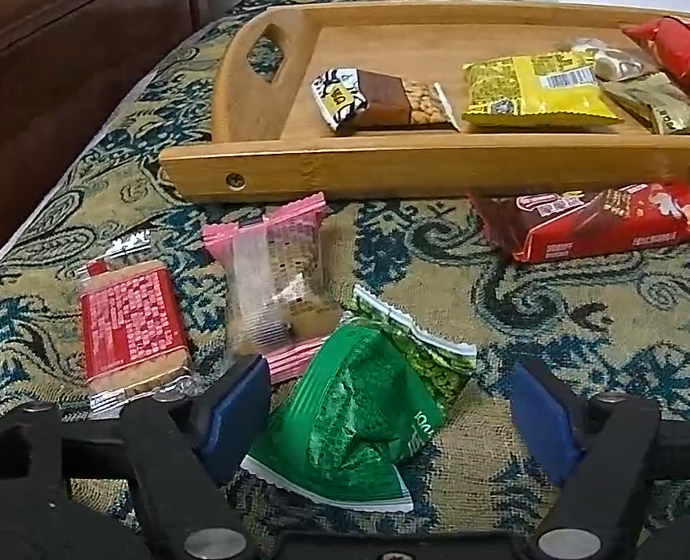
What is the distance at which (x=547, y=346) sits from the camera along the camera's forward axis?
0.588 ft

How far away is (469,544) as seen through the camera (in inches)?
2.52

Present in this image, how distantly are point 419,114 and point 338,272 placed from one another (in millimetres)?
98

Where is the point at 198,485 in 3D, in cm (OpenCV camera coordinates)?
(-2.0, 2.8, 7.7)

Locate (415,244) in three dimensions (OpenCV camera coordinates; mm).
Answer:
(26, -13, 224)

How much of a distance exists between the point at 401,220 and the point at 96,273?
0.12m

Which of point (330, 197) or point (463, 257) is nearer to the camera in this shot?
point (463, 257)

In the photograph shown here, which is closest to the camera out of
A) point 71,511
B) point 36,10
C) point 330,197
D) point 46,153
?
point 71,511

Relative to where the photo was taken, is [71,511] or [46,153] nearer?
[71,511]

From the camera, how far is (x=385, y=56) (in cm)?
36.8

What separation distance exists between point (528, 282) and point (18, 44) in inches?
12.26

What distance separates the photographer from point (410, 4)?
0.42m

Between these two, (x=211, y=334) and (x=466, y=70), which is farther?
(x=466, y=70)

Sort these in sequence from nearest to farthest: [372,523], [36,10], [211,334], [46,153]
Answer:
[372,523]
[211,334]
[36,10]
[46,153]

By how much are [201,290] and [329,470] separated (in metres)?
0.10

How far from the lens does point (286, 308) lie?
0.18 metres

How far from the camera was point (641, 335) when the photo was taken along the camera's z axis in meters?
0.18

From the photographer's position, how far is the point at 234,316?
0.18 meters

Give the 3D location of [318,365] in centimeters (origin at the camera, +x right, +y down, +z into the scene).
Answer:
(-0.7, 2.1, 14.7)

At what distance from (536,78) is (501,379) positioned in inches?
6.91

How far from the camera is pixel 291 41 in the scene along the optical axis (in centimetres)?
36.5

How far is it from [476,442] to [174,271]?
0.434ft

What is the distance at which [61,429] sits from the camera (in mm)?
89
